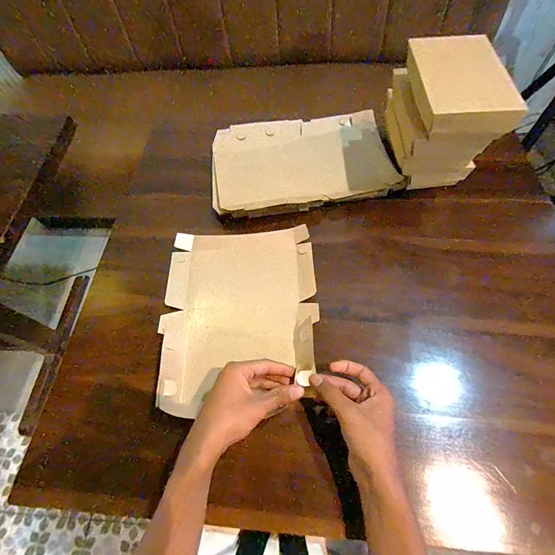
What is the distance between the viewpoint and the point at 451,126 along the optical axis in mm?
418

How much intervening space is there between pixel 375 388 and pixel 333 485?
126 millimetres

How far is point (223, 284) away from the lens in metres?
0.545

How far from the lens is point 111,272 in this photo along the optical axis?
61.0 centimetres

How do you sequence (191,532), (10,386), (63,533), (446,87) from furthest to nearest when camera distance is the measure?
(10,386), (63,533), (446,87), (191,532)

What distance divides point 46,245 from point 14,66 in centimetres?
34.7

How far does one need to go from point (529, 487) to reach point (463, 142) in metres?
0.450

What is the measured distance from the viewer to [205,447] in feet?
1.058

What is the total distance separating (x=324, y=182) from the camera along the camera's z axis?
61.4 centimetres

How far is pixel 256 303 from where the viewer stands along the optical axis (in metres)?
0.523

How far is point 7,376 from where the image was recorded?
4.097ft

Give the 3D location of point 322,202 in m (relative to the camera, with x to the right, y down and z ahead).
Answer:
(0.081, -0.135, 0.581)

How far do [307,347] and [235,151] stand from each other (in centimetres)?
43.5

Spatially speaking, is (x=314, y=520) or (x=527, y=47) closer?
(x=314, y=520)

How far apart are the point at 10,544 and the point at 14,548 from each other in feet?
0.060

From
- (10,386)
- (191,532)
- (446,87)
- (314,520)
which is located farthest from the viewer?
(10,386)

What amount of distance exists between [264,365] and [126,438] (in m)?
0.309

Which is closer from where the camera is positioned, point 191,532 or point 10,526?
point 191,532

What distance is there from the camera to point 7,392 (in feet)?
4.057

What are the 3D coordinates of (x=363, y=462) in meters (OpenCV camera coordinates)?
(0.087, 0.188, 0.330)

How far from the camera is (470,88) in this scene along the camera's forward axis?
16.37 inches

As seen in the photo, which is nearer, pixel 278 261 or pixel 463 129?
pixel 463 129

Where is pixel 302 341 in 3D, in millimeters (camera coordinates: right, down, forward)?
(33, 86, 440)
